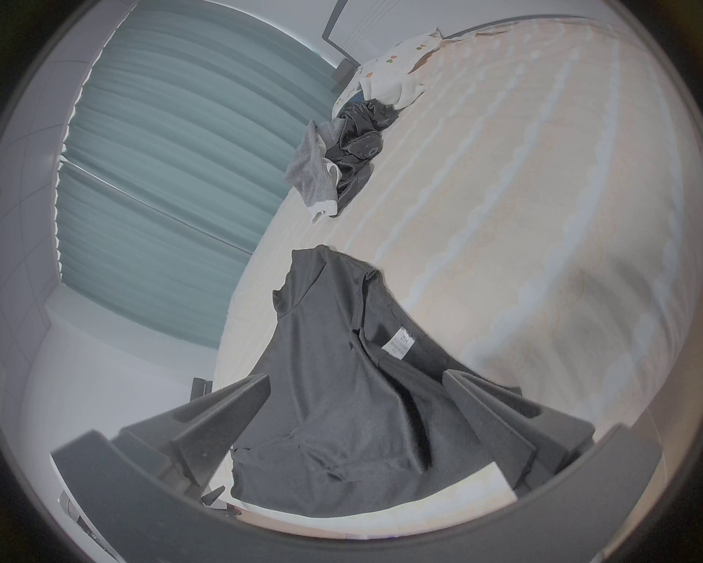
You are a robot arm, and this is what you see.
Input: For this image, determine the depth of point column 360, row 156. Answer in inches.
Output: 13.6
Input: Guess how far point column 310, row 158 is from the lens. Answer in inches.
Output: 15.3
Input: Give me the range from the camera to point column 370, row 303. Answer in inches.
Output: 8.0
